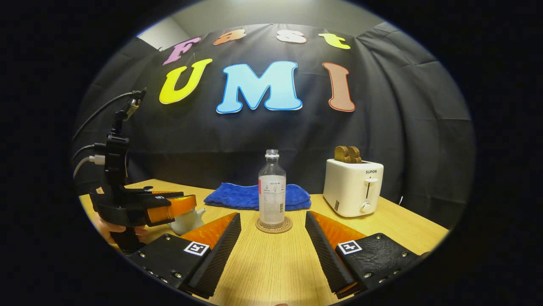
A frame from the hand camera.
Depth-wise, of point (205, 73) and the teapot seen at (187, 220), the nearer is the teapot seen at (187, 220).
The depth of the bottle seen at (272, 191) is 25.9 centimetres.
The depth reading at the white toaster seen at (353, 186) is 27.4 centimetres.
